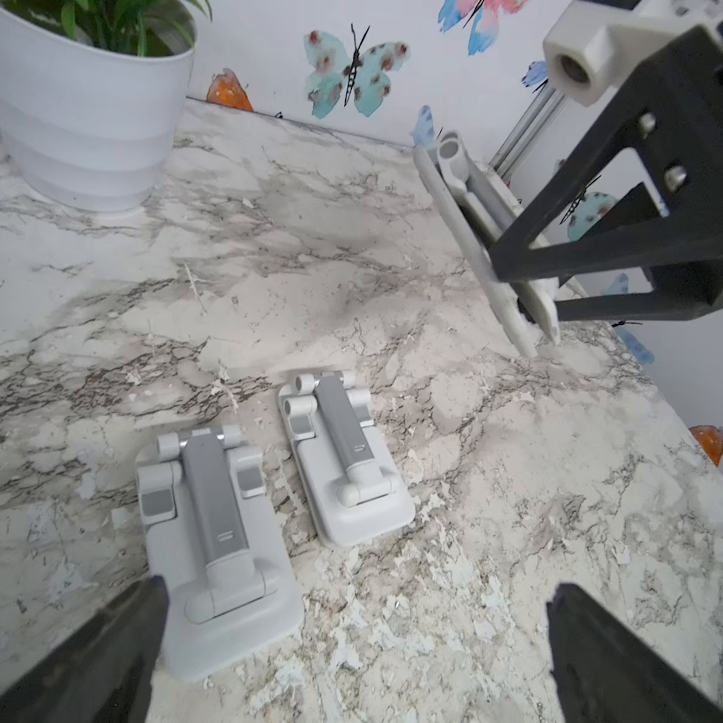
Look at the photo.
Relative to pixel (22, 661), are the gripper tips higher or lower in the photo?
higher
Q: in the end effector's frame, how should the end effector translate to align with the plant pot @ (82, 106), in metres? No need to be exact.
0.15 metres to the left, then 0.11 metres up
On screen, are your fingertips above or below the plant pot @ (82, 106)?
below
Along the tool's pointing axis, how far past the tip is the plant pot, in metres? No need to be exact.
0.20 metres
